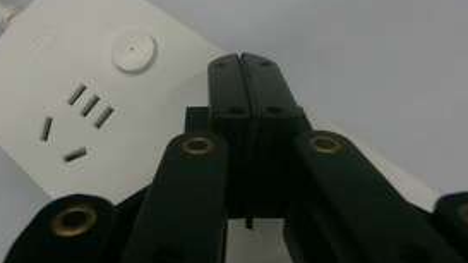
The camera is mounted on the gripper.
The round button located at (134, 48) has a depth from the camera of 5 inches.
